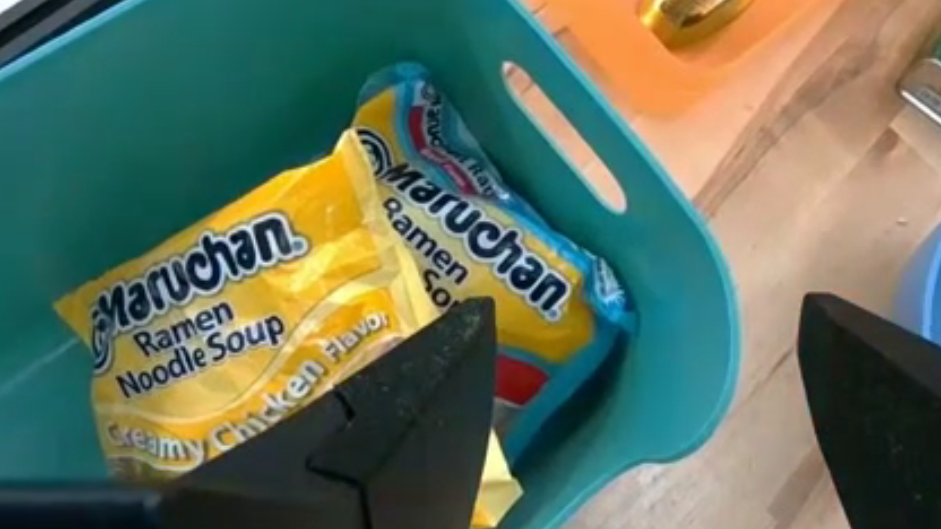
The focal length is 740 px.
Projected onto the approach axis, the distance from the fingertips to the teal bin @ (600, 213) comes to 130 mm.
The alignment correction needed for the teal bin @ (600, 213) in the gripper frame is 5 mm left and 33 mm down.
